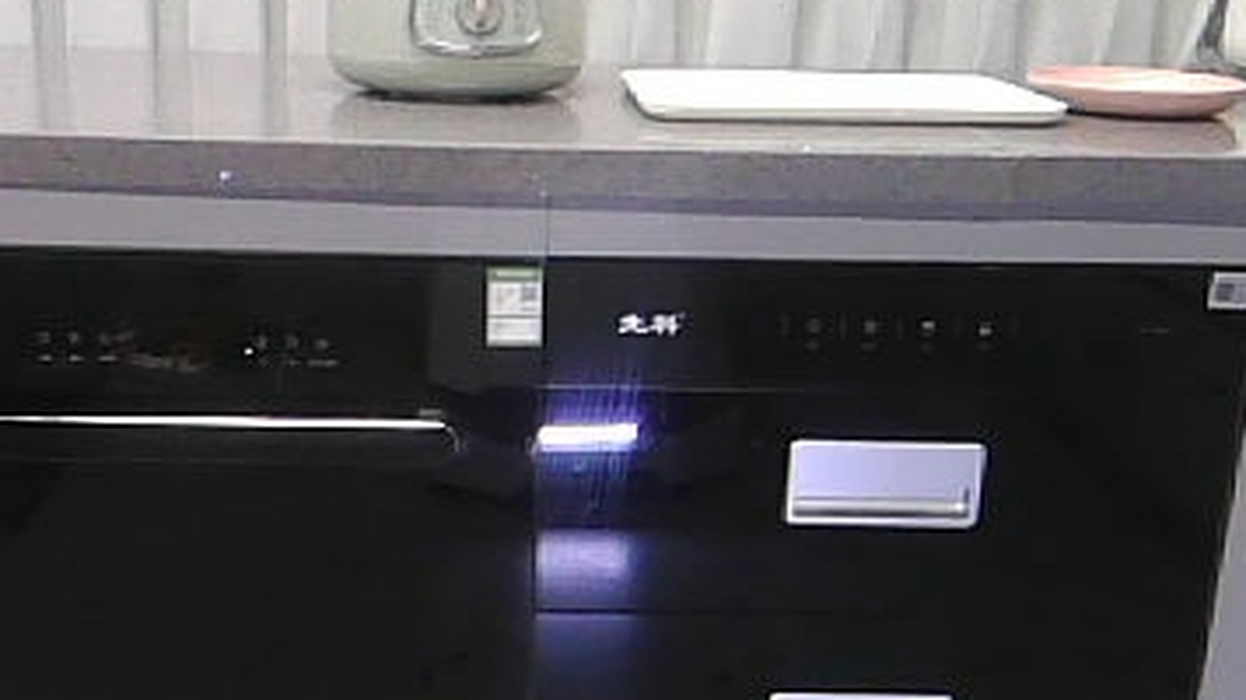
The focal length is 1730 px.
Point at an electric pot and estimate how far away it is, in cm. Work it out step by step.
Pixel: (435, 12)
Edges: (330, 17), (582, 17)
Size in the image = 582 - 330 = 252 px
Real size ≈ 23.0 cm
Depth = focal length · real size / size in the image = 1730 · 23.0 / 252 = 157.9 cm
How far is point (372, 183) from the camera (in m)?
1.36
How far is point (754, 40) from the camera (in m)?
1.95
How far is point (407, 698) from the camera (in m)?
1.52
